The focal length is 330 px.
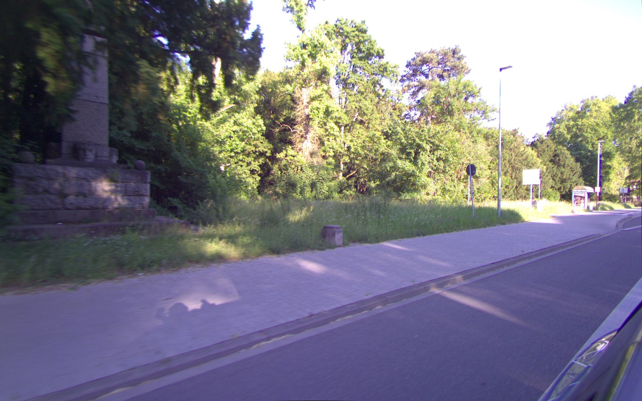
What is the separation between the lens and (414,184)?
3490 centimetres

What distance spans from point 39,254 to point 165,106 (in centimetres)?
331

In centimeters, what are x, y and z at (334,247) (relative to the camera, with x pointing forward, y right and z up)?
(861, 47, -128)

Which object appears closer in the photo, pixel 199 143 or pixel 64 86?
pixel 64 86

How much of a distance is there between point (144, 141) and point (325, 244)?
835 cm

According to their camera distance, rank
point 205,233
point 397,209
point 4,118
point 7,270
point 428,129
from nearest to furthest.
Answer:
point 7,270 → point 205,233 → point 4,118 → point 397,209 → point 428,129

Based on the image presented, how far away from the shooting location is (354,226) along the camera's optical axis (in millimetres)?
10542

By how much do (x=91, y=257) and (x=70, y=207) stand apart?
13.2 ft

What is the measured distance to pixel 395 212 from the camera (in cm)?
1406

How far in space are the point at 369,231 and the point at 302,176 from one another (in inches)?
771

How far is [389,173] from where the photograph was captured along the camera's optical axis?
115 feet

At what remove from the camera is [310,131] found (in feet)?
99.0

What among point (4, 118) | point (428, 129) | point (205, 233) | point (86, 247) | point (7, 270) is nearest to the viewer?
point (7, 270)

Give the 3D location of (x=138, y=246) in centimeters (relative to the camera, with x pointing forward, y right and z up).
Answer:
(659, -353, -96)

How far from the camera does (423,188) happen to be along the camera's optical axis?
3221 cm

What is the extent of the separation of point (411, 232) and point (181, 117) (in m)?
9.20

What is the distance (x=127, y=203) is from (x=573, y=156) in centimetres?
9391

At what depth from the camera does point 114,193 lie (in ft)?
30.7

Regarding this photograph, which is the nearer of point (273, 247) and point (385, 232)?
point (273, 247)

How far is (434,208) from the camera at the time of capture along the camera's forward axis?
53.7ft

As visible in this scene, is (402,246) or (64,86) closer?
(64,86)

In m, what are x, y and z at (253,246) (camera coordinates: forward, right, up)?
(7.55, -1.44, -1.09)

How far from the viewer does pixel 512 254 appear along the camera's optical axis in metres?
8.49
